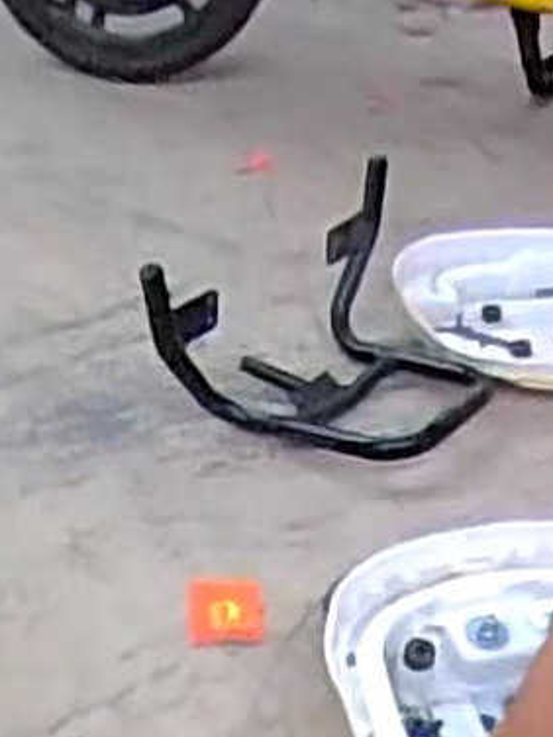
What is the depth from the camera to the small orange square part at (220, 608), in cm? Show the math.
Opposite edges: (185, 610), (264, 610)
Real span across the view ≈ 5.6 cm
Span in pixels = 264 − 185 = 79 px
Focal length ≈ 1450 px
Depth = focal length × real span ÷ span in pixels = 1450 × 5.6 ÷ 79 = 102.8 cm
